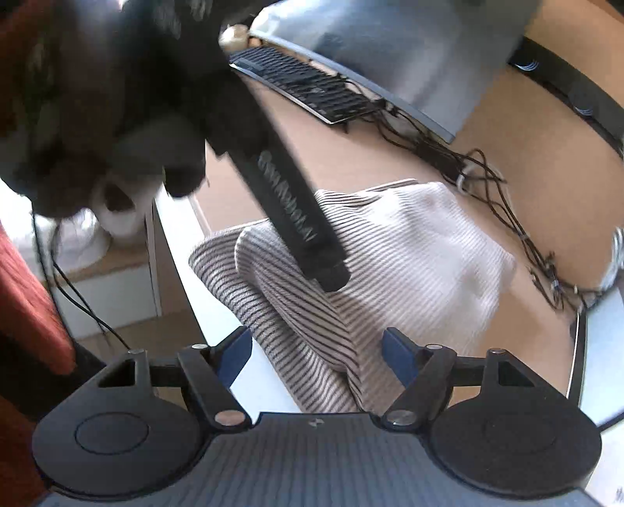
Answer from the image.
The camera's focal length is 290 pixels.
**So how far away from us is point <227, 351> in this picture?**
10.5 cm

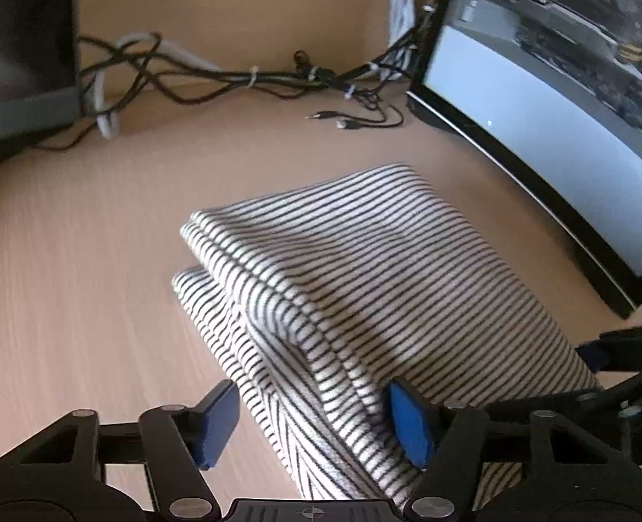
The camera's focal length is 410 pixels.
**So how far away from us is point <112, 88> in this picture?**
33.6 cm

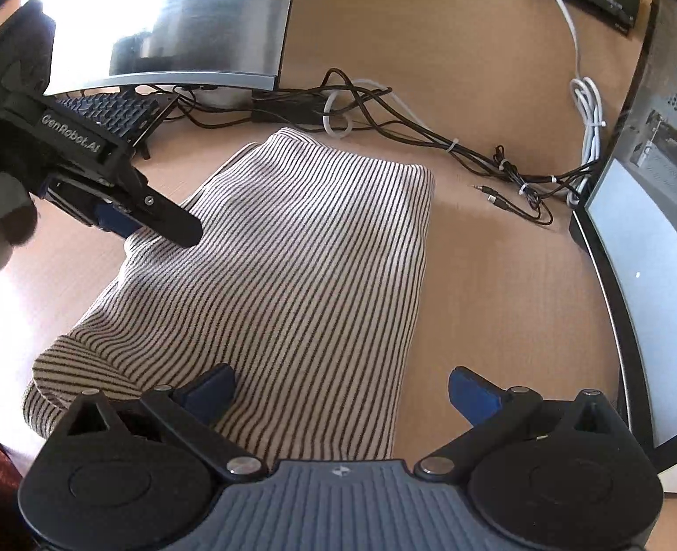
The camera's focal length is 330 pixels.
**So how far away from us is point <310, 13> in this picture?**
35.7 cm

